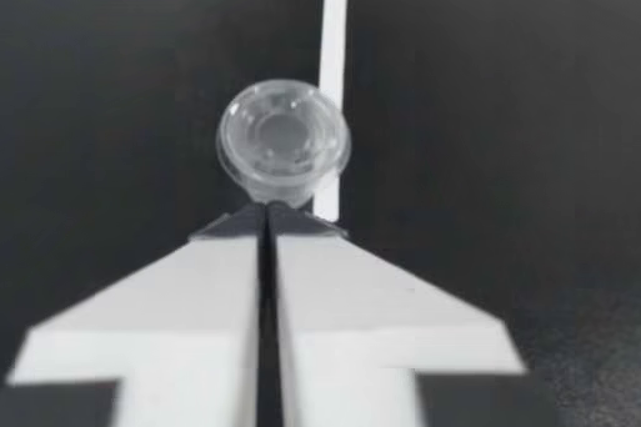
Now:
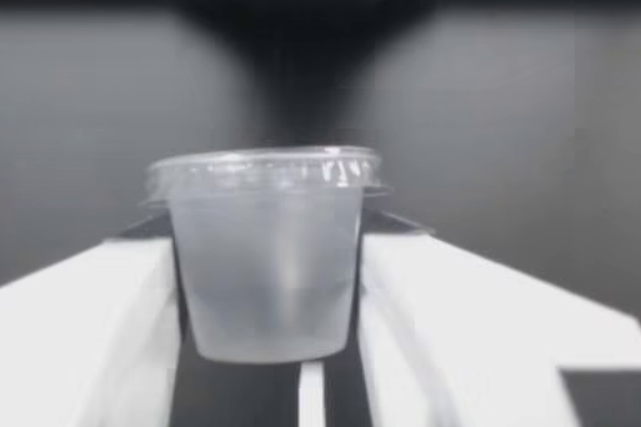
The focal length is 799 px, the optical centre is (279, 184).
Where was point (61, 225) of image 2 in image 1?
out of view
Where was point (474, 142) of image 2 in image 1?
out of view
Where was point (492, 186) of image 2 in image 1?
out of view
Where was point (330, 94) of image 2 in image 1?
out of view
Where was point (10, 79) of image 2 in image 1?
out of view
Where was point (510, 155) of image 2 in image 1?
out of view
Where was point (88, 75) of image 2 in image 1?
out of view
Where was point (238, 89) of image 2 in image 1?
out of view
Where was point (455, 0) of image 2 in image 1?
out of view
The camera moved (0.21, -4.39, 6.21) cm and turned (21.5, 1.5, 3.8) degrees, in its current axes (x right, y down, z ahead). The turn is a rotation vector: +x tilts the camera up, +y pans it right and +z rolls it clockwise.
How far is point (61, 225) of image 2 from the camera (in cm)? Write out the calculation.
Match in image 1: out of view, so can't triangulate
Depth ≈ 37.9 cm
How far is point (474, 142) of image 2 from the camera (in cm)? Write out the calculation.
Match in image 1: out of view, so can't triangulate
Depth ≈ 43.0 cm
